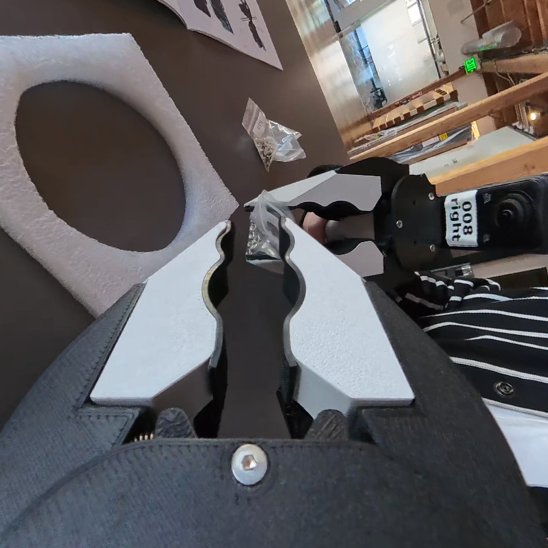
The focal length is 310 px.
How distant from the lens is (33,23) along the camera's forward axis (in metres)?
0.126

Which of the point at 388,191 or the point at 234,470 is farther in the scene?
the point at 388,191

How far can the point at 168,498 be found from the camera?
4.9 cm

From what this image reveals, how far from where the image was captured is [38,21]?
12.8 centimetres

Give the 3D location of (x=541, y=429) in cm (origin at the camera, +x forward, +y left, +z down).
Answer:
(25.8, -20.5, 11.8)

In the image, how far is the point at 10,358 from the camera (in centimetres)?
10.0

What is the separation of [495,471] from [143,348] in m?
0.073

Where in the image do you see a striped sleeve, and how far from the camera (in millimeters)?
(507, 340), 331 millimeters

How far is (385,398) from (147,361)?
0.173 feet

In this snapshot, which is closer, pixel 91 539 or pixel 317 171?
pixel 91 539

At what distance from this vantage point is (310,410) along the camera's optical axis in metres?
0.079

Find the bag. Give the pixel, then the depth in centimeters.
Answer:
[259, 239], 17.0 centimeters

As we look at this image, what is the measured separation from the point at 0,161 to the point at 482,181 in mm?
2641

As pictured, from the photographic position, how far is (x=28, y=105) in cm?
11.8

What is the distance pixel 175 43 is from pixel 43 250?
0.641ft

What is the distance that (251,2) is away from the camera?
1.205 feet

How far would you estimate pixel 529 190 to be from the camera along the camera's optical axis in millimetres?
176

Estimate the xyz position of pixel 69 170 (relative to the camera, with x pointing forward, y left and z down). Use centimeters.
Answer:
(12.8, 9.0, -4.6)
